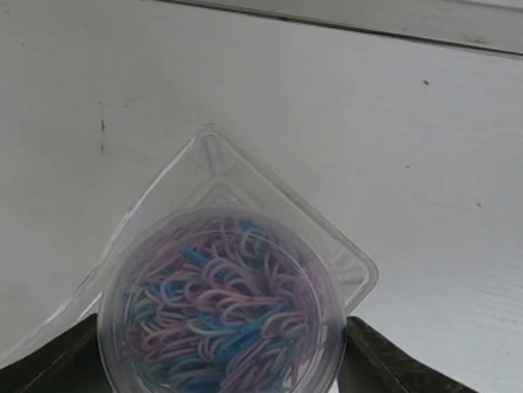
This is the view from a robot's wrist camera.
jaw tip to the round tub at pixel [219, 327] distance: 0.3 inches
